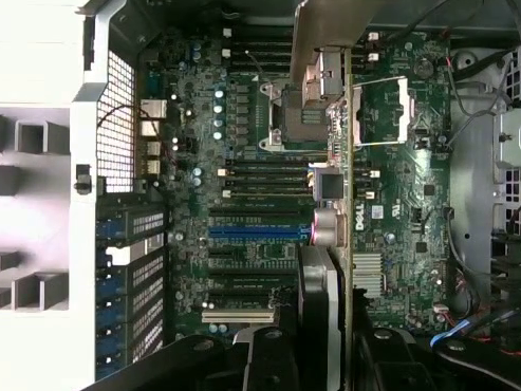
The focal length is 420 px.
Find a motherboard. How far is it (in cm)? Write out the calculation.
Location: (236, 148)
Edges: (155, 186), (448, 181)
Size in pixels = sqrt((448 - 155)^2 + (186 - 181)^2) = 293 px
Actual size: about 29.4 cm
Depth = focal length * actual size / size in pixels = 420 * 29.4 / 293 = 42.1 cm
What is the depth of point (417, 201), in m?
0.42
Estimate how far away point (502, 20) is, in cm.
39.1
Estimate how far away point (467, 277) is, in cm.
42.4
